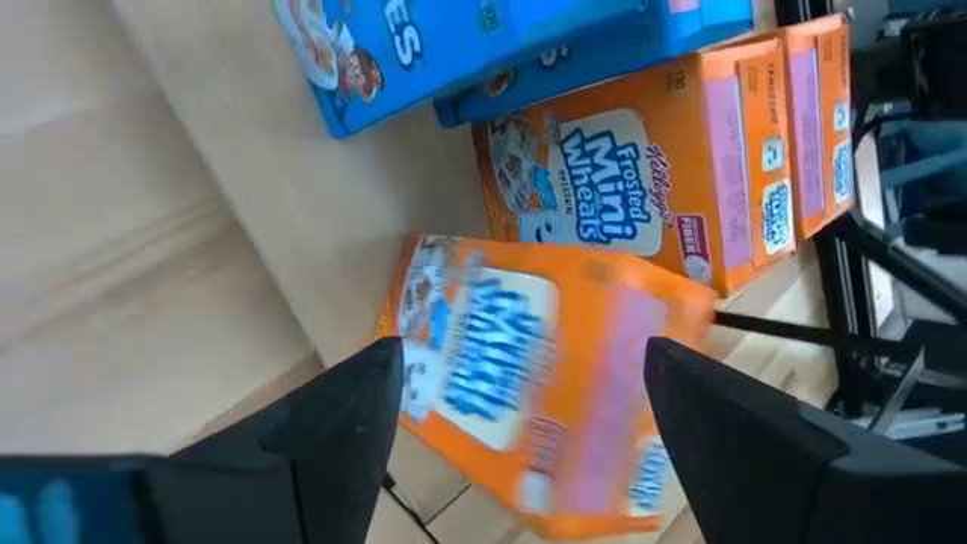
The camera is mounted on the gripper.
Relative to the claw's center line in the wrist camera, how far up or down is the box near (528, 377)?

Down 2.1 cm.

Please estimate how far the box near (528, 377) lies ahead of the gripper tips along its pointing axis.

2.8 cm.

